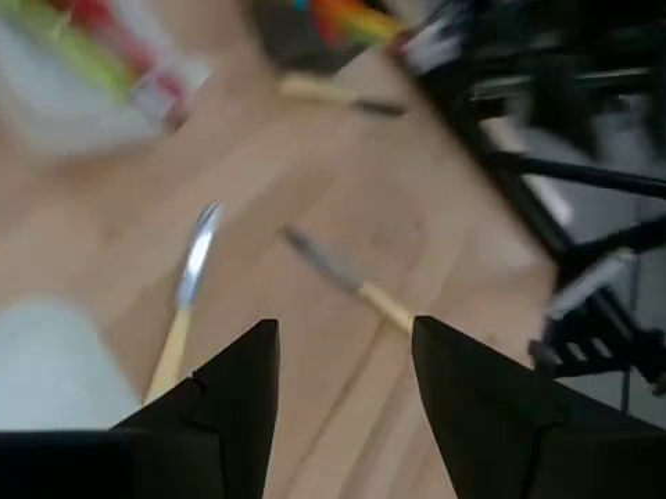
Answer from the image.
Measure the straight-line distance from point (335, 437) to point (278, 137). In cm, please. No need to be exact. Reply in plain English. The distance from point (335, 437) to point (278, 137) is 30 cm.
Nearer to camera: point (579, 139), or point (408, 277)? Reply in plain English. Out of point (579, 139) and point (408, 277), closest to the camera is point (579, 139).
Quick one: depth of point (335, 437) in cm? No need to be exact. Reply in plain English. The estimated depth of point (335, 437) from the camera is 39 cm.
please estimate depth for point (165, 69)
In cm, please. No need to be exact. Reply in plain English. Judging by eye, point (165, 69) is 31 cm from the camera.
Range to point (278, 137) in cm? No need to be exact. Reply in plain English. Judging by eye, point (278, 137) is 48 cm from the camera.
